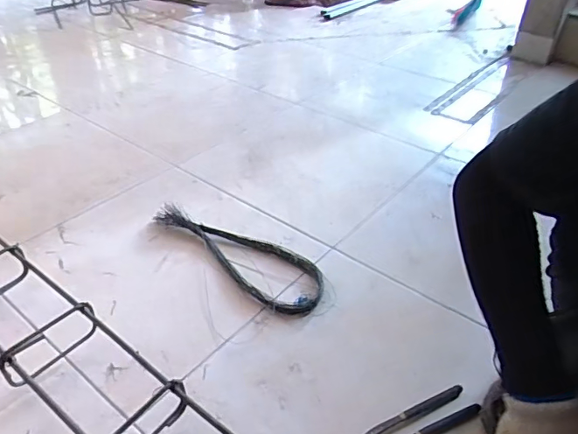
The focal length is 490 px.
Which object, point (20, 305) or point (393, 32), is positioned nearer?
point (20, 305)

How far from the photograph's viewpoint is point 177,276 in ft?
2.97

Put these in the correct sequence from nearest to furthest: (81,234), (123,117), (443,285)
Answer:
(443,285) < (81,234) < (123,117)

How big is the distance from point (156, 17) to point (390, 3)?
2.976ft

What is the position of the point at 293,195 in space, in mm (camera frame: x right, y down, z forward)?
(10, -48, 1092)

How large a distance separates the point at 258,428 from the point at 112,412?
0.21 m

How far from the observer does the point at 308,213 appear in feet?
3.45

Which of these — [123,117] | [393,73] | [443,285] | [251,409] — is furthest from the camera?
[393,73]

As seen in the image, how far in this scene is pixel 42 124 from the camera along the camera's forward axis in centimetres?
128.8

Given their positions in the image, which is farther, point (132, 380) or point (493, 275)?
point (132, 380)

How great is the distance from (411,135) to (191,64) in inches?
31.09

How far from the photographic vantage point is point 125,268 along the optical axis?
926 millimetres

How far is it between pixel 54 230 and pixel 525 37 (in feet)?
4.17

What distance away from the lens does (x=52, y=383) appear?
742 mm

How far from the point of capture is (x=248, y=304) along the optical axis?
2.812ft

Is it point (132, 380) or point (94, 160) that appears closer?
point (132, 380)

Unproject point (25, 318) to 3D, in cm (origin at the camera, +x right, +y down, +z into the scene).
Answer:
(-45.0, 17.4, 83.2)

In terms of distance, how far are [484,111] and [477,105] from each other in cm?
3.4

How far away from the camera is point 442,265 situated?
871 mm

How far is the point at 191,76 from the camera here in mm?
1535

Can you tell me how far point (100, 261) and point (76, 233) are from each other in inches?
4.13

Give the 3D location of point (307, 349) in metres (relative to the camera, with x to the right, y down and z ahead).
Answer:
(0.030, 0.215, 0.789)

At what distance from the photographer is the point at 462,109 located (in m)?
1.25
